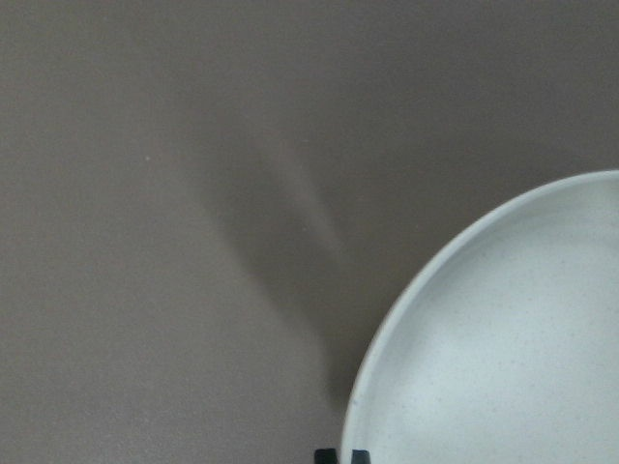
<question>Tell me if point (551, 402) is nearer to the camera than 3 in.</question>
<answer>no</answer>
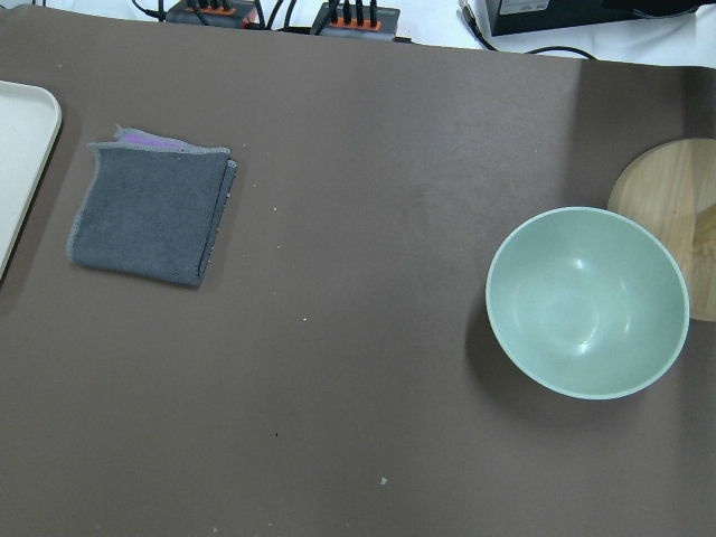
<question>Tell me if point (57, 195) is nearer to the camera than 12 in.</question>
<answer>no</answer>
